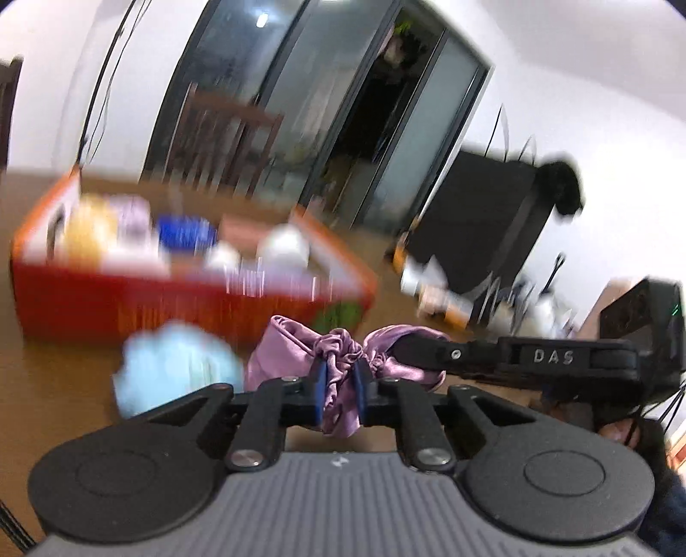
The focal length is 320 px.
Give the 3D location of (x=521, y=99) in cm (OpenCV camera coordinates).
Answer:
(172.4, -181.1, 234.6)

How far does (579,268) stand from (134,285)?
106.67 inches

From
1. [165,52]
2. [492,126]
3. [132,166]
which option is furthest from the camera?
[492,126]

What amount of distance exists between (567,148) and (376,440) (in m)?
2.936

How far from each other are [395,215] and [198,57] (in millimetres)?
2078

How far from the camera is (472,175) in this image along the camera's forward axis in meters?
0.653

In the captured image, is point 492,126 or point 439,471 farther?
point 492,126

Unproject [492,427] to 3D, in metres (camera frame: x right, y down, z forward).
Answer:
(0.037, 0.035, 0.067)

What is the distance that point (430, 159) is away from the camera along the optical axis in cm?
262.9

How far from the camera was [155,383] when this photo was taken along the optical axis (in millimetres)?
167

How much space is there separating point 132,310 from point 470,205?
2.148 ft

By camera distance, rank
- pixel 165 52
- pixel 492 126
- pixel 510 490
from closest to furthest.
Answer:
pixel 510 490
pixel 165 52
pixel 492 126

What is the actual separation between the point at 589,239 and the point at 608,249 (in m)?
0.181

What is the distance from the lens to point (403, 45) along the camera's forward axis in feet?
7.787

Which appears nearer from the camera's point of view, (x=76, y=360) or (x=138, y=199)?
(x=76, y=360)

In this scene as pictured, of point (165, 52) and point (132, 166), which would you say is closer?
point (165, 52)

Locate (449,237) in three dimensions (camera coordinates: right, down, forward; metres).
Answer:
(0.239, -0.111, 0.684)

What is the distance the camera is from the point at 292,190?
2.259m

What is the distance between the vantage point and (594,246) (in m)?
1.912

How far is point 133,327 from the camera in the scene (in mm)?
204

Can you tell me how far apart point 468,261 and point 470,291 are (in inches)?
2.83

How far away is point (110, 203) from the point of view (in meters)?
0.305

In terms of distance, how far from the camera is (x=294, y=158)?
2.112 meters
